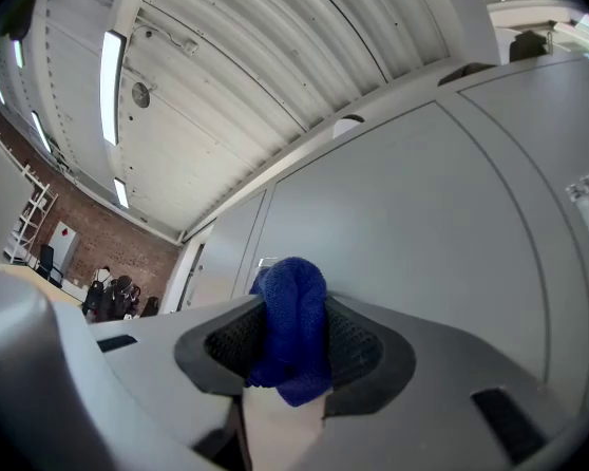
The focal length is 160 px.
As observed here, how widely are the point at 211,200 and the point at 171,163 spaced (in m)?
0.826

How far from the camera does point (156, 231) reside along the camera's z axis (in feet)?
11.420

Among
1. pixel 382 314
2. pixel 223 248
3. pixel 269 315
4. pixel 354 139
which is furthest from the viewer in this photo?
pixel 223 248

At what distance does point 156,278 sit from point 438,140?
5406 millimetres

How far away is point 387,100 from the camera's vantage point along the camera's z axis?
2.244 ft

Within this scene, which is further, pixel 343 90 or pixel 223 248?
pixel 343 90

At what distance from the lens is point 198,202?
8.117 ft

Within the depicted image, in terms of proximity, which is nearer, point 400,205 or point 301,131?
point 400,205

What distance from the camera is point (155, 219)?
11.280ft

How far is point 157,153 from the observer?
1.543m

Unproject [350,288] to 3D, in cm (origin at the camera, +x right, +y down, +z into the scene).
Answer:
(4.0, 3.9, 10.9)

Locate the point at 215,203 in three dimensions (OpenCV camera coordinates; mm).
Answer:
(-1290, -512, 2431)

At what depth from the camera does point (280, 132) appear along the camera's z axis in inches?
48.29

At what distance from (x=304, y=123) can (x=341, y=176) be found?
4.160 feet

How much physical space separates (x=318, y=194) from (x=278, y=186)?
112 millimetres

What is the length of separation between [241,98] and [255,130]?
306 millimetres

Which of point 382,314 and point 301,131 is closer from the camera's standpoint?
point 382,314

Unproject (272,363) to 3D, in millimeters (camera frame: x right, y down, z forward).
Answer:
(-13, 74, 79)

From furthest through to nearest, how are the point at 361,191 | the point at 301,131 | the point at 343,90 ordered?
the point at 301,131
the point at 343,90
the point at 361,191

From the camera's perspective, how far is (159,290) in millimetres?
3585

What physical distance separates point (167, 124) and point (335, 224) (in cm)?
203.5

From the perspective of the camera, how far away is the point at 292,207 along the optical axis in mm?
207

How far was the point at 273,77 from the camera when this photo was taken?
32.09 inches
